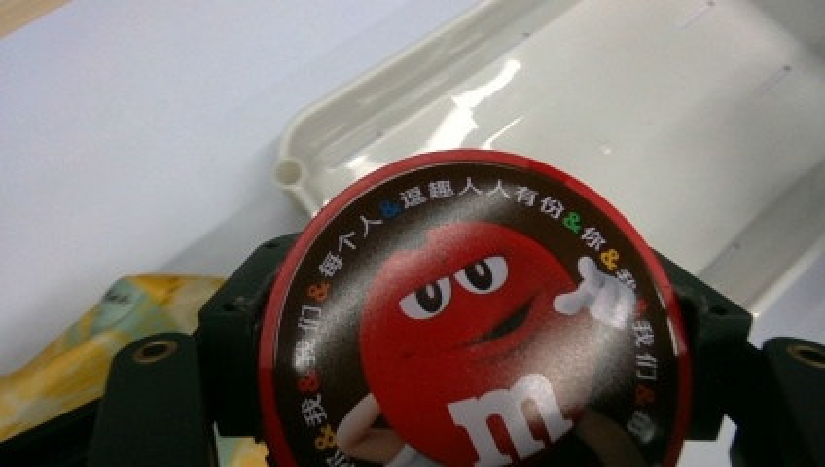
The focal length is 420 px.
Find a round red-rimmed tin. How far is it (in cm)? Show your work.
Location: (491, 191)
Opposite edges: (267, 307), (678, 307)
Size in the image = 678 − 267 = 411 px
Real size ≈ 6.7 cm
Distance from the camera = focal length × real size ÷ size in the image = 420 × 6.7 ÷ 411 = 6.8 cm
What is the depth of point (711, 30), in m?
0.272
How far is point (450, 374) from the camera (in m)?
0.067
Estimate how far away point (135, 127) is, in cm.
24.3
